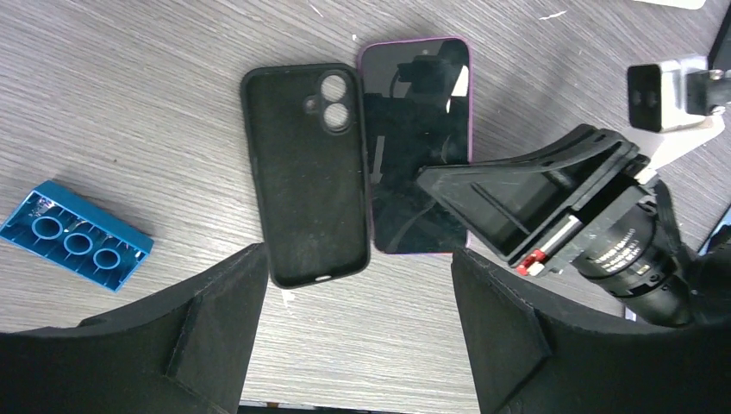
How far away from the viewer does the black phone case near (306, 172) sit (centimetres)?

25.1 centimeters

What distance is the purple phone near (418, 147) from the camera at (centimetres)?

25.9 centimeters

So how far is the purple phone near (418, 147) from the black phone case near (306, 172) (centimetres)?

7.9 centimeters

